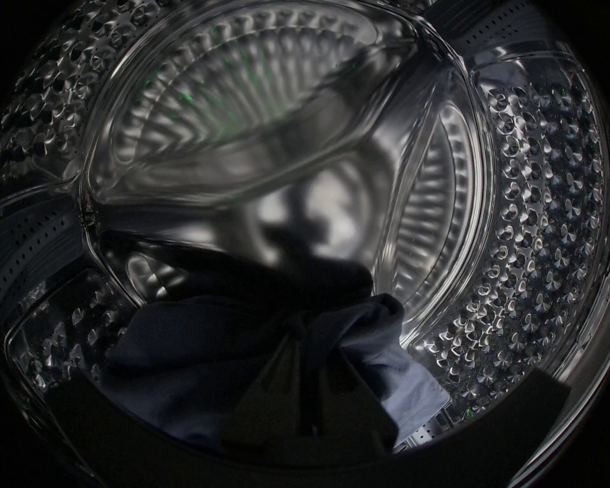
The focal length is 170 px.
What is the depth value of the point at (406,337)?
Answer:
Looks like 20.9cm.
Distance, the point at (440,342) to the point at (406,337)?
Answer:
I'd say 5.3cm.
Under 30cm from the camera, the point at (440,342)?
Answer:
Yes.
